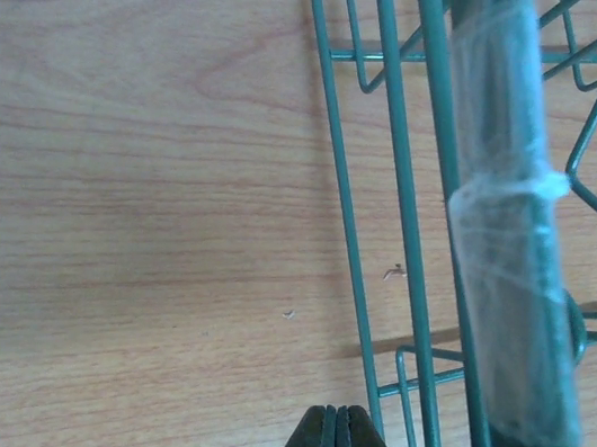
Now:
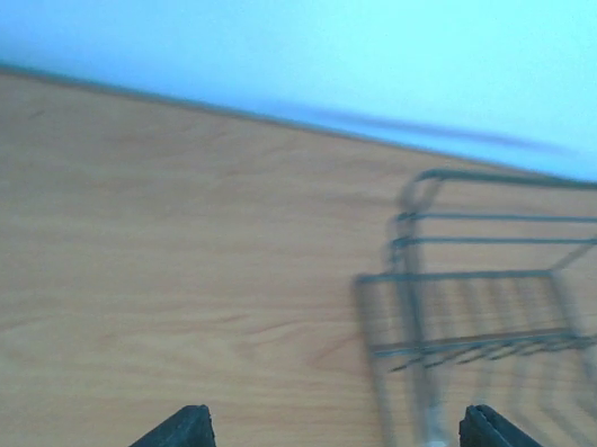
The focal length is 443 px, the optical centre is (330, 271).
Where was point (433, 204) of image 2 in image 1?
out of view
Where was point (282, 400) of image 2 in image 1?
[121, 159]
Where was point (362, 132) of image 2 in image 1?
out of view
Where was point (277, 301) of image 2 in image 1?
out of view
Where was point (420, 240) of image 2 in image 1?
out of view
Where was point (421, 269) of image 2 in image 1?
out of view
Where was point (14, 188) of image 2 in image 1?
out of view
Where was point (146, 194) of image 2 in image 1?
out of view
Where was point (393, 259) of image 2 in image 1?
out of view
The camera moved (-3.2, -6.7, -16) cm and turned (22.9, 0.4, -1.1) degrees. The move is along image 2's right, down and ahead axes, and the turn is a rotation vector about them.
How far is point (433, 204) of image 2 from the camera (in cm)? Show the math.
Match in image 1: out of view, so can't triangulate
Depth by eye ≈ 40.5 cm
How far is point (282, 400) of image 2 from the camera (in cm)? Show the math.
Match in image 1: (121, 159)
Lens distortion: small
With the camera's turn undone = (121, 159) rotated by (-22.9, -0.4, 1.1) degrees = (122, 335)
Parallax in x = 122 - 282 = -160 px
Pixels from centre = 122 - 330 = -208 px
Depth = (focal length * move right - pixels from centre * move ahead) / parallax = (443 * (-3.2) - (-208) * (-16)) / (-160) = (-1417.6 - 3328) / (-160) = -4745.6 / (-160) = 29.7 cm
